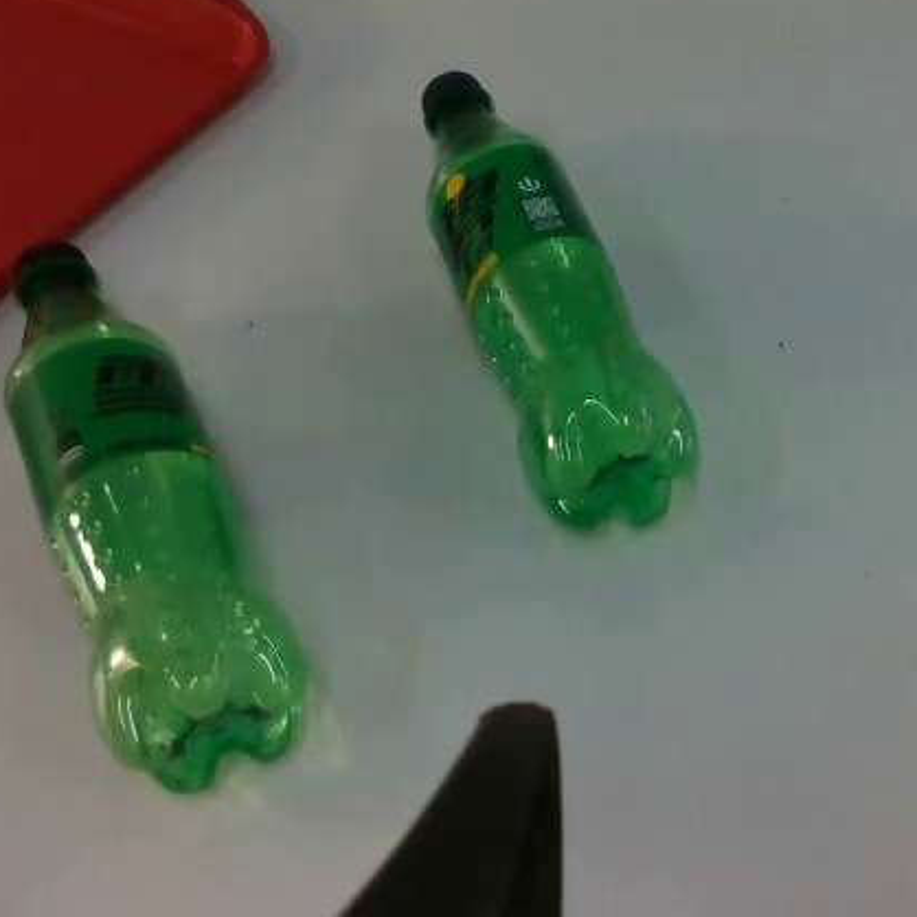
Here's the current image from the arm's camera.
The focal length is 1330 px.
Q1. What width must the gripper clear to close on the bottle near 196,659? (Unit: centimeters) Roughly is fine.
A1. Roughly 6 centimeters.

